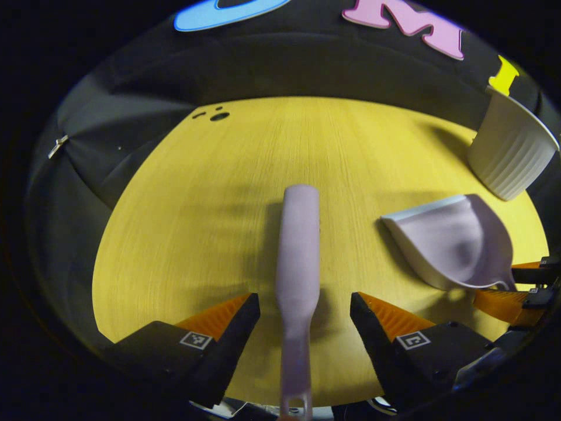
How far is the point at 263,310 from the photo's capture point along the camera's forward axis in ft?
0.538

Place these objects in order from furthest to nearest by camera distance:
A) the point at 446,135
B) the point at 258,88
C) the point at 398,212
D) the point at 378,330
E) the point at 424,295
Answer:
the point at 258,88, the point at 446,135, the point at 398,212, the point at 424,295, the point at 378,330

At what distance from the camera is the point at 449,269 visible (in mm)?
146

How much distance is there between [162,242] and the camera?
22.4 cm

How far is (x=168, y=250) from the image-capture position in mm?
216

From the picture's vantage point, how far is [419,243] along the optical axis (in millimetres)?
178

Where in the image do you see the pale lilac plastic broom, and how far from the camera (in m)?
(297, 257), 0.144 m

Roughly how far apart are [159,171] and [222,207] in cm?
21.3

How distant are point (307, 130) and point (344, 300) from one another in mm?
337

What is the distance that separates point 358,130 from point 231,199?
0.290 m

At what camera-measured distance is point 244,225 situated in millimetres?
227

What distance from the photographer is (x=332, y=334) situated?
141 millimetres

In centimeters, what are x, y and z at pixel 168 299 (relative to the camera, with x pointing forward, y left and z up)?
(17.5, 14.3, -12.1)

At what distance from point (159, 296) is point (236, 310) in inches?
5.94

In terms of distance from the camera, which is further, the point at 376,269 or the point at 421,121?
the point at 421,121

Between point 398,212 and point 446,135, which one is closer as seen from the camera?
point 398,212

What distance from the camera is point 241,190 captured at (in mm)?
261

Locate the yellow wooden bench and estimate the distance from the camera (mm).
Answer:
(208, 193), 266 mm

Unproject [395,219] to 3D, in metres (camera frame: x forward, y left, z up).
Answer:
(0.198, -0.140, -0.012)
